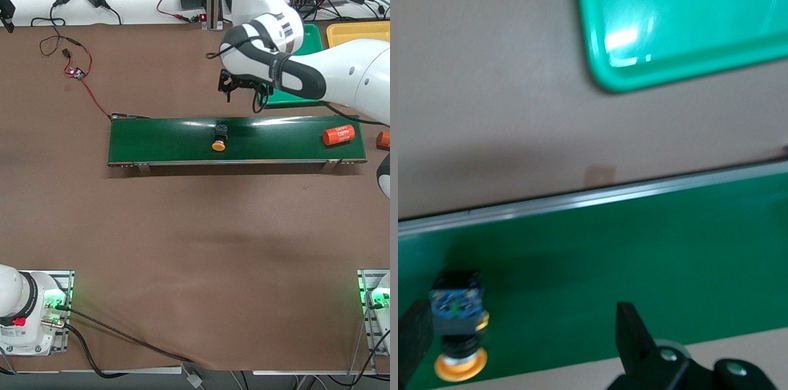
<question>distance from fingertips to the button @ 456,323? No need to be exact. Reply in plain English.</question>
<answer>Close to 10 cm.</answer>
